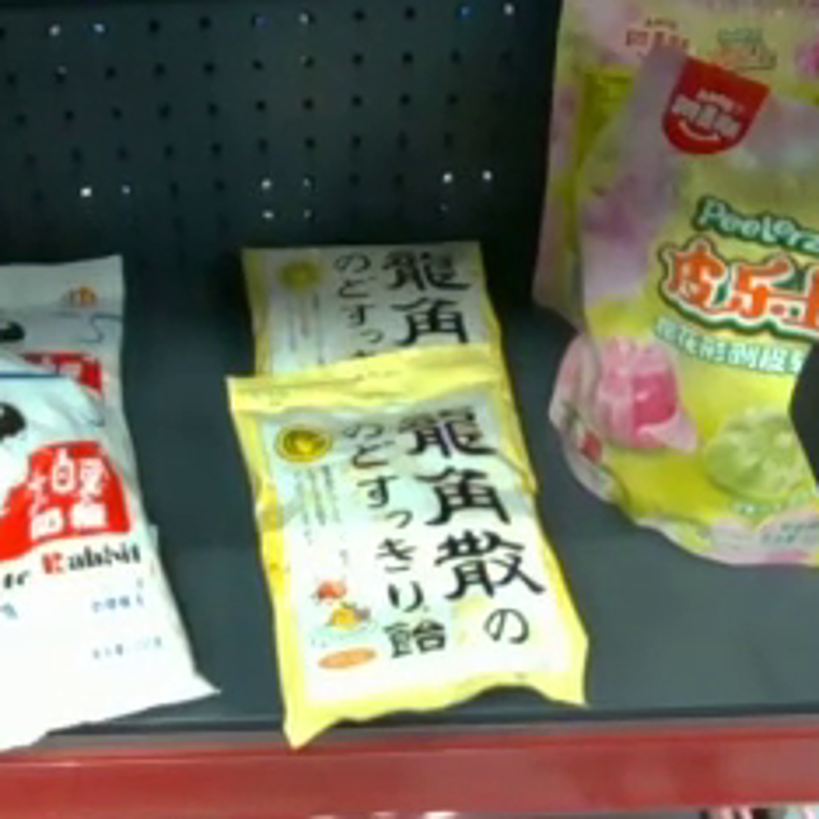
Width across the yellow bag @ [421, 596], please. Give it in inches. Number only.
4.1

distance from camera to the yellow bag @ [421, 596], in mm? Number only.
418

